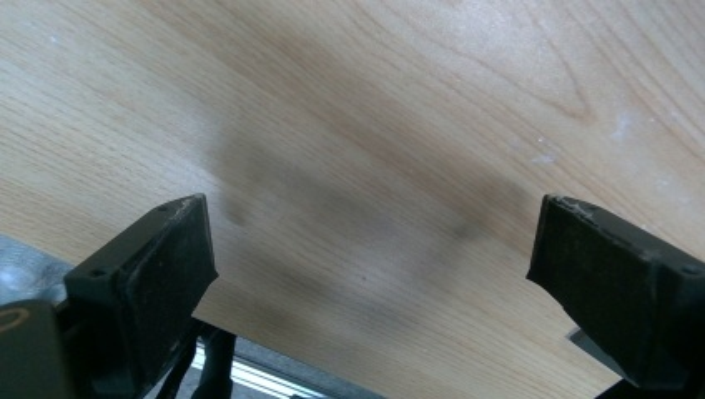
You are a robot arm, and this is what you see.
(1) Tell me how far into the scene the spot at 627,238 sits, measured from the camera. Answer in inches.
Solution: around 2.6 inches
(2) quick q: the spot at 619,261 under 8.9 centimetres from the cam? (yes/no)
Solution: yes
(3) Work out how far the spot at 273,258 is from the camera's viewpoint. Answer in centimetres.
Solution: around 11.3 centimetres
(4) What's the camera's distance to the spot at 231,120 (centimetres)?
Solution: around 9.3 centimetres
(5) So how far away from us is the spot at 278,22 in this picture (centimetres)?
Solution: around 8.3 centimetres
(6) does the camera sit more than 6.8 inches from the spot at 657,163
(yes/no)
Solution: no
